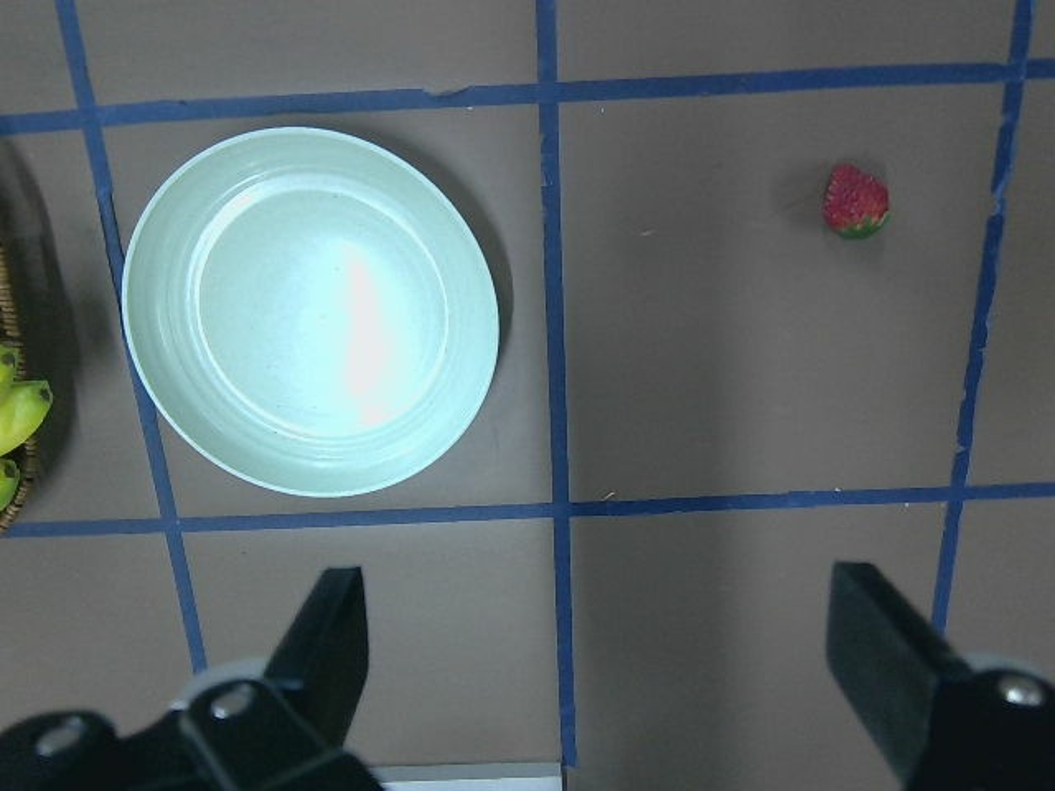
### How wide is the strawberry at [854, 198] where the fingers would close on it in metres?
0.033 m

### Any idea how wide the plate at [309, 308] is in metres?
0.198 m

